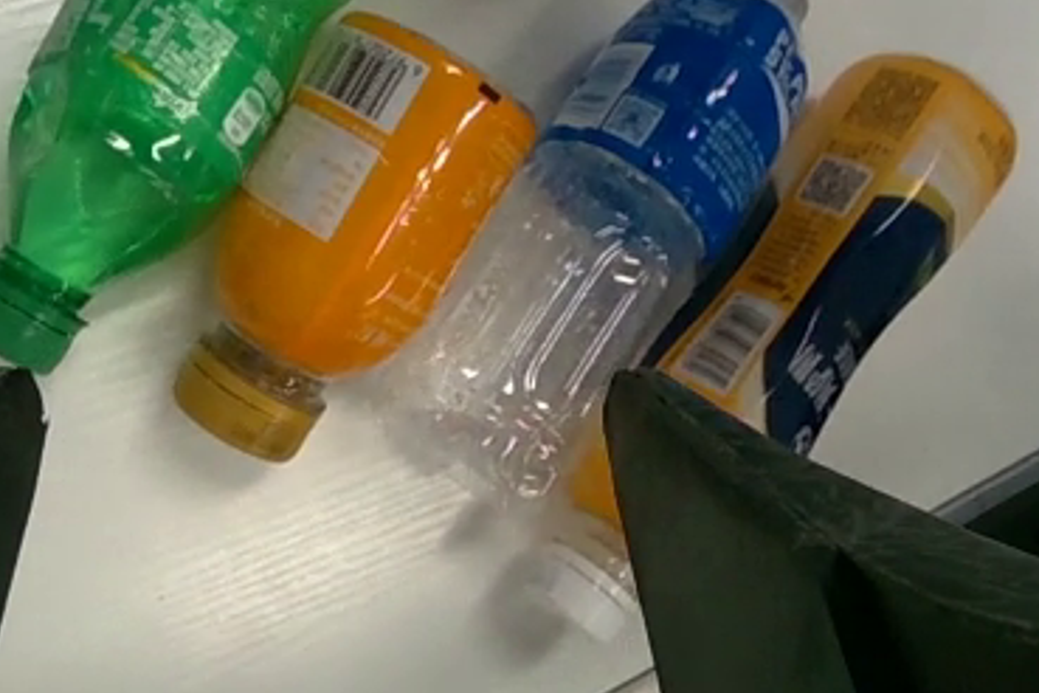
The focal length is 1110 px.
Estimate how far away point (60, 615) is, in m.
0.31
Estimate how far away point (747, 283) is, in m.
0.34
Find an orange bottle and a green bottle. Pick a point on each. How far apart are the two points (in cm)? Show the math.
Orange bottle: at (384, 170), depth ≈ 27.6 cm
Green bottle: at (164, 71), depth ≈ 26.5 cm
Offset in the image plane ≈ 5.8 cm
Depth offset = 27.6 - 26.5 = 1.1 cm
Distance = √(offset in the image plane² + depth offset²) = √(5.8² + 1.1²) = 5.9 cm
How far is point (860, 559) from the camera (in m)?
0.08
